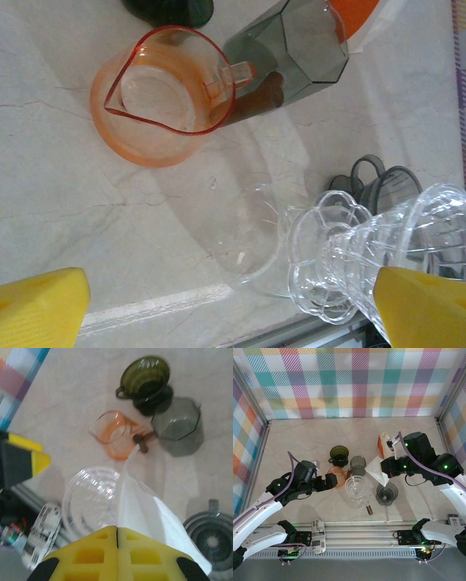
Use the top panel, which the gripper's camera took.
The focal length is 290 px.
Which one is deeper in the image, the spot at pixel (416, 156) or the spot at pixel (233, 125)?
the spot at pixel (416, 156)
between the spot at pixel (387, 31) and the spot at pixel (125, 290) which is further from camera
the spot at pixel (387, 31)
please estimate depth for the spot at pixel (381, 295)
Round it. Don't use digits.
nine centimetres
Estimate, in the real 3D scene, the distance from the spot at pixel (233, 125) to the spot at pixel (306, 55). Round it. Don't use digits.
ten centimetres
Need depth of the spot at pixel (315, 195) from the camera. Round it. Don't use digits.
thirty-six centimetres
